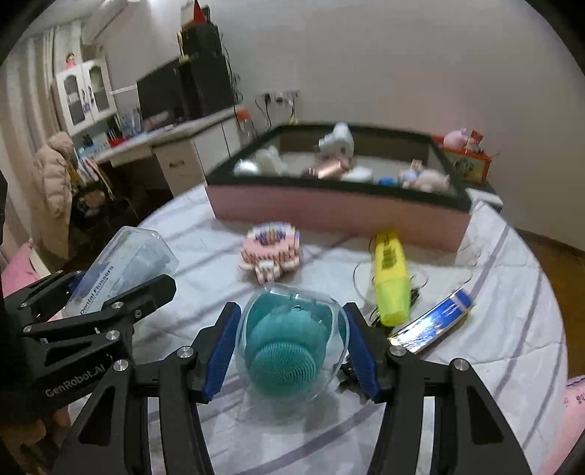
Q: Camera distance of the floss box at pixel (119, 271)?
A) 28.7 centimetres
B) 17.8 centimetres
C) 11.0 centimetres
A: C
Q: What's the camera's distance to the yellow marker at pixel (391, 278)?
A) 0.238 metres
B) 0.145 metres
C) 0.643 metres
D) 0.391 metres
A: B
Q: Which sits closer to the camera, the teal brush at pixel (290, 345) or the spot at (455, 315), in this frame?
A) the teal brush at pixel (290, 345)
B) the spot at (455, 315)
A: A
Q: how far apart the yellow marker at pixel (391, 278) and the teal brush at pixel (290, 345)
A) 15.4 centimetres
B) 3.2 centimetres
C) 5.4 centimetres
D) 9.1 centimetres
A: D
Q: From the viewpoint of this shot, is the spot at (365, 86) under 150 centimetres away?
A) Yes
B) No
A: A
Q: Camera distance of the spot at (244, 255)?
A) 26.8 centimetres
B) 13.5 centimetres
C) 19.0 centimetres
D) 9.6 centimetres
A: C
